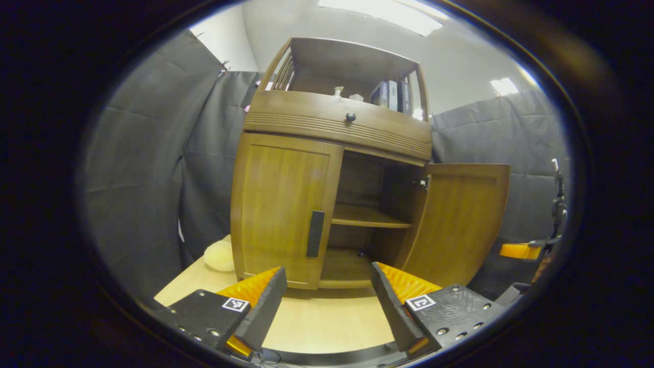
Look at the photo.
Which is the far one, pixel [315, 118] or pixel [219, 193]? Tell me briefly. Pixel [219, 193].
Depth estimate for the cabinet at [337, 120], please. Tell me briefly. About 0.333 m.
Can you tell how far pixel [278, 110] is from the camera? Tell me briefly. 0.307 m from the camera.
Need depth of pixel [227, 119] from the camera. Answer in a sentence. It's 0.833 m away.
